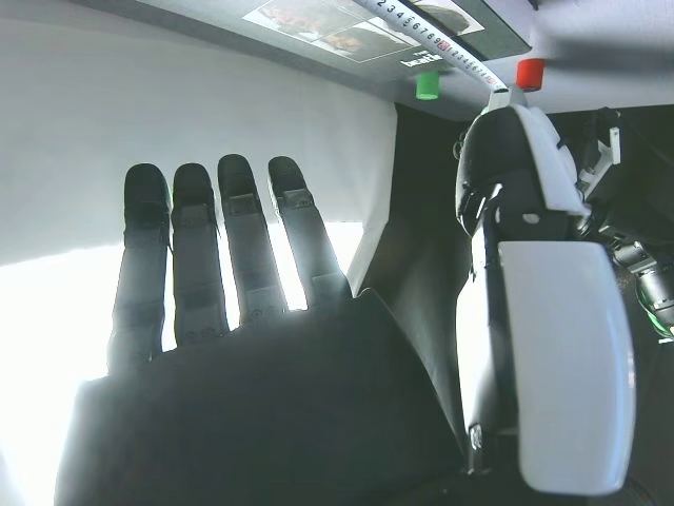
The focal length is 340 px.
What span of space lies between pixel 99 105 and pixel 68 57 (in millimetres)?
39

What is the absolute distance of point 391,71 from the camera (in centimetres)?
33.5

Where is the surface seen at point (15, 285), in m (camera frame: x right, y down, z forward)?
(-0.265, 0.011, 0.259)

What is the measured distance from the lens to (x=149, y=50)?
0.288 metres

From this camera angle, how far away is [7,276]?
0.837 feet

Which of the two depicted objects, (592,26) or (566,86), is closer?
(592,26)

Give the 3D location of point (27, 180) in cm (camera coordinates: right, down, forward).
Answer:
(-24.6, -7.2, 25.0)

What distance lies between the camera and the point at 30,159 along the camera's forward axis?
0.248m

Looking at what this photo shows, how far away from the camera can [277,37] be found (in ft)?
0.842

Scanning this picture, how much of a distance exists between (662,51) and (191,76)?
1.604 ft

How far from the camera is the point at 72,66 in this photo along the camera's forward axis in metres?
0.253

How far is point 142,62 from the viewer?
0.941ft

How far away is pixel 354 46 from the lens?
276 mm

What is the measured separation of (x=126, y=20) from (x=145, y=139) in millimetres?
98

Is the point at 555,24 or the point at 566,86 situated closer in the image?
the point at 555,24

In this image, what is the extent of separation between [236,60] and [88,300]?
0.283 meters

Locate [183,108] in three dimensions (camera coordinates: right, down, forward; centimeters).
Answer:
(-15.3, -16.1, 32.3)

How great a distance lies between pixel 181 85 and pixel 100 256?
0.179 m

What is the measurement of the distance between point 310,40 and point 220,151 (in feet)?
0.506

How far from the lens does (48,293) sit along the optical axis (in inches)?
10.85

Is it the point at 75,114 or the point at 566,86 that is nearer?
the point at 75,114
